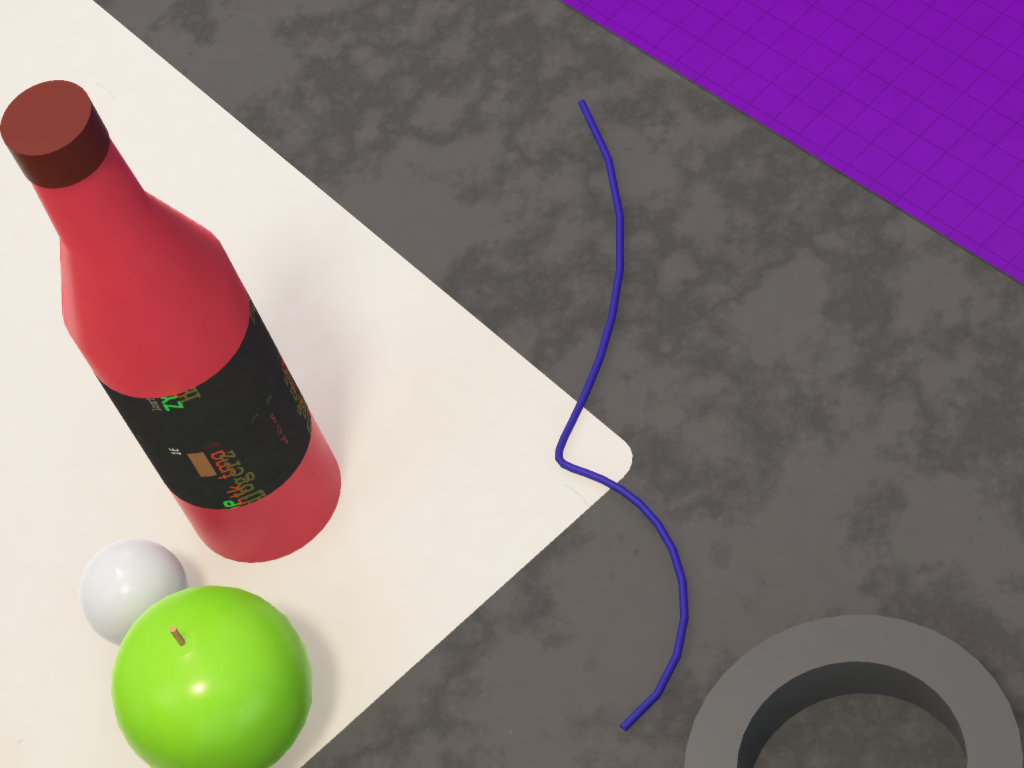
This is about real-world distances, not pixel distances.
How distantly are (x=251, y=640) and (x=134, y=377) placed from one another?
0.10m

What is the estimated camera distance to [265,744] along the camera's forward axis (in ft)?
3.01

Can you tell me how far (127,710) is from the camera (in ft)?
3.01

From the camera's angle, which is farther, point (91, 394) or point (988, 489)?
point (91, 394)

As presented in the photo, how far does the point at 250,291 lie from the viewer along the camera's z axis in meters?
1.07

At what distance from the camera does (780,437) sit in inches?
38.64

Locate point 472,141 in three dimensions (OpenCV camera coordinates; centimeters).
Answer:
(-1.6, -9.9, 109.3)

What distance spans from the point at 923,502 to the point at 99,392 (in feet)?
1.09

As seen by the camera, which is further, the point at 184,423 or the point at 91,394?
the point at 91,394

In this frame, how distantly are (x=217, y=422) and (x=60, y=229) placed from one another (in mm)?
102

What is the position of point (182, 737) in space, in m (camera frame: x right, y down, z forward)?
(-0.112, 0.120, 0.907)

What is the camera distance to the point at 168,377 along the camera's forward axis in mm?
900

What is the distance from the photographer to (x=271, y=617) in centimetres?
92.8

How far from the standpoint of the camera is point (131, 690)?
915mm

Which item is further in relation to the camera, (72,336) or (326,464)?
(326,464)

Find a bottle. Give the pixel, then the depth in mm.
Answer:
[174,338], 888 mm

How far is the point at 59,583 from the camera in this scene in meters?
1.02

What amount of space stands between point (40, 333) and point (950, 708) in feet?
1.37
